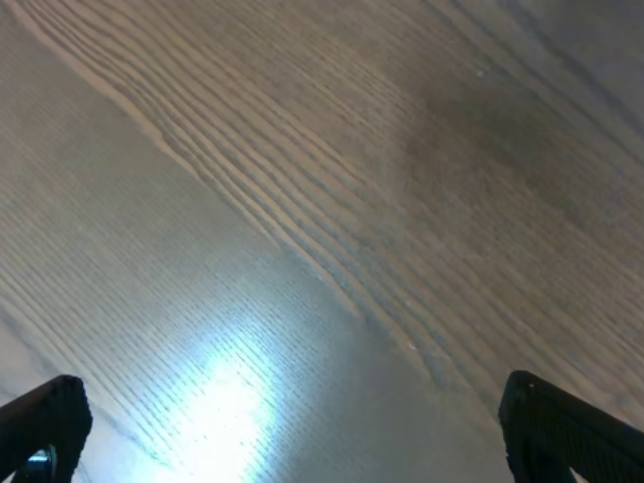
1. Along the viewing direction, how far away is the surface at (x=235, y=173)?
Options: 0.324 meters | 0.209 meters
0.324 meters
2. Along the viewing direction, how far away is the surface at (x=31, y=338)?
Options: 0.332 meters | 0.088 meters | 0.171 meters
0.332 meters
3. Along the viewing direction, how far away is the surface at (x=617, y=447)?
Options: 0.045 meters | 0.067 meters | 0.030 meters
0.067 meters
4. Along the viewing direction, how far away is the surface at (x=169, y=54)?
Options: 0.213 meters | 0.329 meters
0.329 meters
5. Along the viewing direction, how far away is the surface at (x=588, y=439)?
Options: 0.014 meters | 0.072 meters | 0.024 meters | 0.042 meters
0.072 meters
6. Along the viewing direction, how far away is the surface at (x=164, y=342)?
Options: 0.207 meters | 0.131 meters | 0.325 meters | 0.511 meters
0.325 meters
